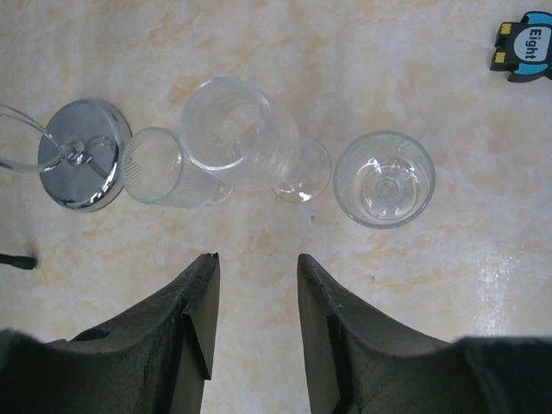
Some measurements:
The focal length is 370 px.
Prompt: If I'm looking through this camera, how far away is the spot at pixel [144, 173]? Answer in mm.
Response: about 320 mm

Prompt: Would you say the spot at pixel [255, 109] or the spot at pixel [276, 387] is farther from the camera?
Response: the spot at pixel [276, 387]

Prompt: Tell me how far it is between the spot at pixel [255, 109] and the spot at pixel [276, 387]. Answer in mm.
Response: about 297 mm

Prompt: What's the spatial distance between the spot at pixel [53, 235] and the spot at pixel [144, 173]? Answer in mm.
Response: about 272 mm

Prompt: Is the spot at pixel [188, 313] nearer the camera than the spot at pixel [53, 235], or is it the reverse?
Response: the spot at pixel [188, 313]

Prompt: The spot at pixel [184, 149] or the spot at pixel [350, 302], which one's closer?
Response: the spot at pixel [350, 302]

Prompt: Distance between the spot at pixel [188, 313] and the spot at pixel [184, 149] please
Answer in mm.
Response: about 163 mm

